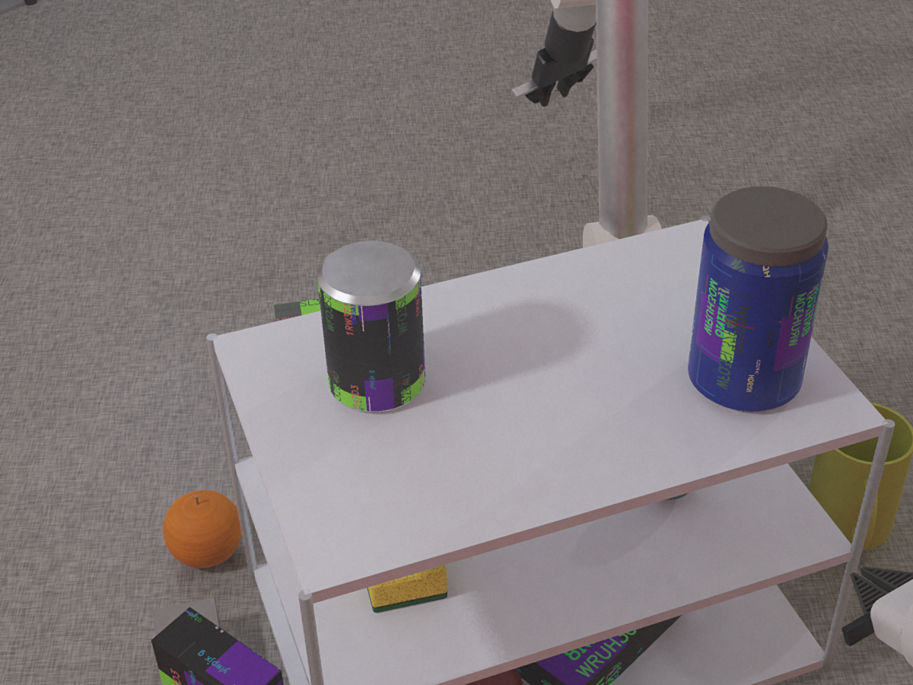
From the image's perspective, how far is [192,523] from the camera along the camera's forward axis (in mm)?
1239

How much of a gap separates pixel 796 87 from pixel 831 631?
39.89 inches

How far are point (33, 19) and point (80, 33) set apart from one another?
3.95 inches

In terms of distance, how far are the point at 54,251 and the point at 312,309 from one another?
0.42 meters

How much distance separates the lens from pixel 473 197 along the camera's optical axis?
1744 mm

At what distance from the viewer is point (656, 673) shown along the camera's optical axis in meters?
1.17

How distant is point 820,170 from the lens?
177.6 centimetres

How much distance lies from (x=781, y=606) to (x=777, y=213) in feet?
1.42

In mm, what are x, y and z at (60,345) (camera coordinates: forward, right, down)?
(1534, -447, 3)

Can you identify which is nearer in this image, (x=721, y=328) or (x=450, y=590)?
(x=721, y=328)

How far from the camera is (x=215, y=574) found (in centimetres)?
127.4

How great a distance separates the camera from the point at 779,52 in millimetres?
2020

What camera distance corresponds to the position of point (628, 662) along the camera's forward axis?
1.17 metres

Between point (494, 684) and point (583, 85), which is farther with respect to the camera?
point (583, 85)

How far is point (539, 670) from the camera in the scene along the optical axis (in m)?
1.14

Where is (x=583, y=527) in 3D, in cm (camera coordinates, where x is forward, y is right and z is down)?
(110.8, 10.3, 15.1)

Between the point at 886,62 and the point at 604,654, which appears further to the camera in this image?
the point at 886,62
